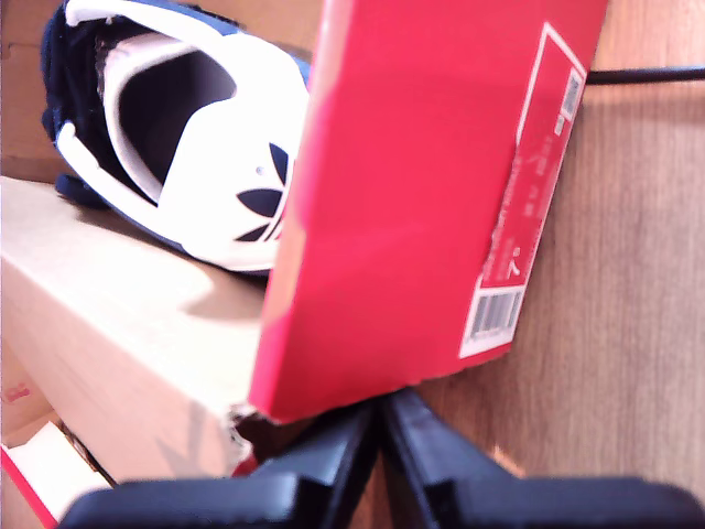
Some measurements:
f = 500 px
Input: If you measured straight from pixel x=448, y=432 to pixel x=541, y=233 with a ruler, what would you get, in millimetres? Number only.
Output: 87
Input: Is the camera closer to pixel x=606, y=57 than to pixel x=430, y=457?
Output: no
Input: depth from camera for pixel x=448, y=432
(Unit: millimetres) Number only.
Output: 94
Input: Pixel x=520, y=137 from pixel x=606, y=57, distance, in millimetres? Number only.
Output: 60
